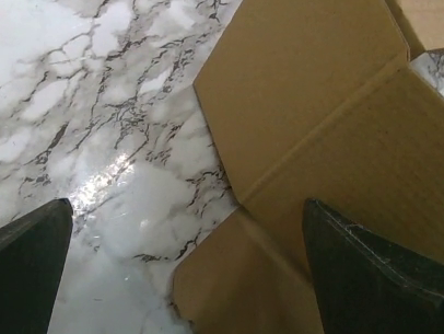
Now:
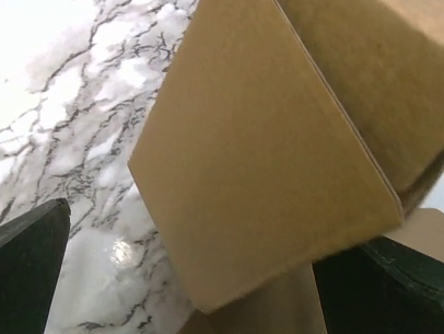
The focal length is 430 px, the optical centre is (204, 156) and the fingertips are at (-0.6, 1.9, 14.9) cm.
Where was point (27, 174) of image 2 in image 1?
[81, 100]
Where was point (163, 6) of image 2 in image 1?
out of view
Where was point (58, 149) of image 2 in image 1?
[111, 78]
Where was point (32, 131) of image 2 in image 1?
[84, 57]
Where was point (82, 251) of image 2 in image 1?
[137, 183]
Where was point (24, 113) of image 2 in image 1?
[76, 36]
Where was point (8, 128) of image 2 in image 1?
[60, 49]
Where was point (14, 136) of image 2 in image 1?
[67, 58]
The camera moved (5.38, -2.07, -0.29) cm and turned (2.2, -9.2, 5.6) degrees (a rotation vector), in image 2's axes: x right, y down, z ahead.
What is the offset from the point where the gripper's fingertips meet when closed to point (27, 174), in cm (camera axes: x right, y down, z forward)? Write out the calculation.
Match in image 1: (81, 100)
Lens distortion: small
With the camera's turn undone = (81, 100) rotated by (-2.2, 9.2, -5.6) degrees = (149, 127)
Shift in x = 149 - 27 = 122 px
Pixels from centre = 149 - 204 = -55 px
Depth = (focal length × move right - pixels from centre × move ahead) / shift = (430 × 5.38 - (-55) × (-0.29)) / 122 = (2313.4 - 15.95) / 122 = 2297.45 / 122 = 18.8 cm
Right of the camera = (x - centre x) × depth / focal length = (27 - 204) × 18.8 / 430 = -7.7 cm
Down from the camera = (y - centre y) × depth / focal length = (174 - 156) × 18.8 / 430 = 0.8 cm
From the fingertips = (right, down, depth) - fingertips = (-7.7, 0.8, 18.8) - (-0.6, 1.9, 14.9) = (-7.1, -1.1, 3.9) cm
Would closing now pinch that exact spot? no
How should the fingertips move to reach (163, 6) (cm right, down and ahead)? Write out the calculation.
Match in image 1: out of view, so can't triangulate
Depth ≈ 24.2 cm
Right of the camera = (x - centre x) × depth / focal length = (163 - 204) × 24.2 / 430 = -2.3 cm
Down from the camera = (y - centre y) × depth / focal length = (6 - 156) × 24.2 / 430 = -8.4 cm
From the fingertips = (right, down, depth) - fingertips = (-2.3, -8.4, 24.2) - (-0.6, 1.9, 14.9) = (-1.7, -10.3, 9.3) cm
Would closing now pinch that exact spot? no
